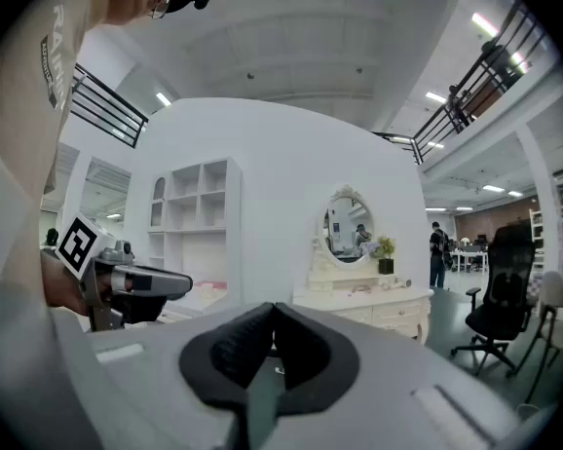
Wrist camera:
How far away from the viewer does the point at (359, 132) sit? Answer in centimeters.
139.9
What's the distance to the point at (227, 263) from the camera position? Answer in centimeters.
110.9
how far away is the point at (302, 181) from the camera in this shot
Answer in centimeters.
137.8
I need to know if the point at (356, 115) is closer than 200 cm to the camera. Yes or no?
no
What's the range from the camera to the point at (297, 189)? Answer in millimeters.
1375
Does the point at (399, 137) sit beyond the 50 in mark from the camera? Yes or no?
yes
